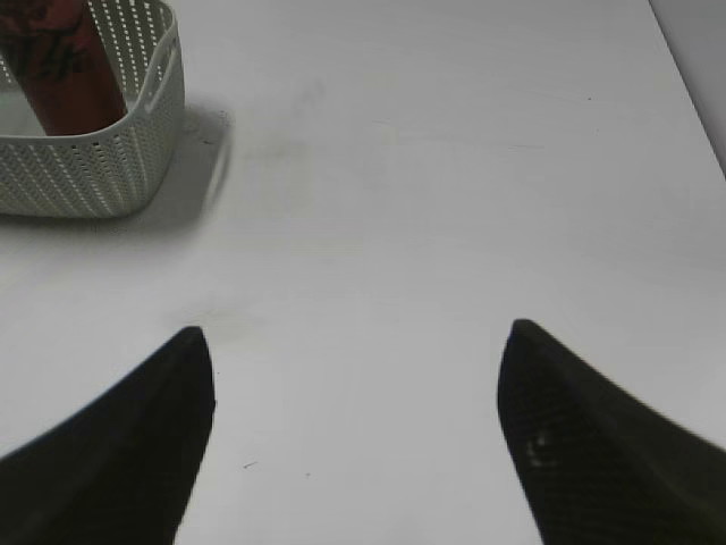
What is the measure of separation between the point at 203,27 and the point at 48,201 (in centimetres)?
25.3

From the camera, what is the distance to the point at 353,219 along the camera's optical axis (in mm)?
396

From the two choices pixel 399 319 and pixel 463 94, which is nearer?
pixel 399 319

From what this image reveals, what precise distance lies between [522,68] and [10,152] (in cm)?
40.2

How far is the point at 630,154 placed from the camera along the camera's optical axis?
44.4 centimetres

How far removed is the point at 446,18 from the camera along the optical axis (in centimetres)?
54.0

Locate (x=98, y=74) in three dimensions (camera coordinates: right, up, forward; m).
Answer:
(-0.157, 0.105, 0.331)

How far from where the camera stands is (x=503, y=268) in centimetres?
37.7

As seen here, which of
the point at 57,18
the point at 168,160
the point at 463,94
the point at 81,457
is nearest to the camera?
the point at 81,457

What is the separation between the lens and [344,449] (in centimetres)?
30.4

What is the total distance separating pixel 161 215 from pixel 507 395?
12.91 inches

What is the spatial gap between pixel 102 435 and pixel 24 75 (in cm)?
30.0

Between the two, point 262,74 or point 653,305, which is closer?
point 653,305

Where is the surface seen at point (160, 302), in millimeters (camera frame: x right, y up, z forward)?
(-129, -32, 352)

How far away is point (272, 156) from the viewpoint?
0.428 meters

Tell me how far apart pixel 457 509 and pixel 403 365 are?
0.082 m

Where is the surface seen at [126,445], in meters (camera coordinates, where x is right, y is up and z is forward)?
(-0.033, -0.027, 0.078)

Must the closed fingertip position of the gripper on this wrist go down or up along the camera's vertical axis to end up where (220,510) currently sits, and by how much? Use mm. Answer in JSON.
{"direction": "down", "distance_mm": 105}

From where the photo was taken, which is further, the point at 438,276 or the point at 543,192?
the point at 543,192

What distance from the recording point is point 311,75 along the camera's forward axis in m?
0.485

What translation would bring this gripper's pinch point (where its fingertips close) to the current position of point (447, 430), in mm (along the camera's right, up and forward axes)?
(47, -75, 191)

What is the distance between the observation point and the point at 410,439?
1.013 ft

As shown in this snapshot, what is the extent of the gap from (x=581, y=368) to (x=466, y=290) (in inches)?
10.60

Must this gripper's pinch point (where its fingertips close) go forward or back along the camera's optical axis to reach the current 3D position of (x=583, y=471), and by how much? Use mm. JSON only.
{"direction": "back", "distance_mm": 36}

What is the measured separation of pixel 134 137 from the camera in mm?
324

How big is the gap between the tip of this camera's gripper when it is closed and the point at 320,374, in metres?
0.214

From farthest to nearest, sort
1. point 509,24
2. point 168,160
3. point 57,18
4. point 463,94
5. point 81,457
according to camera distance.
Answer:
point 509,24, point 463,94, point 168,160, point 57,18, point 81,457
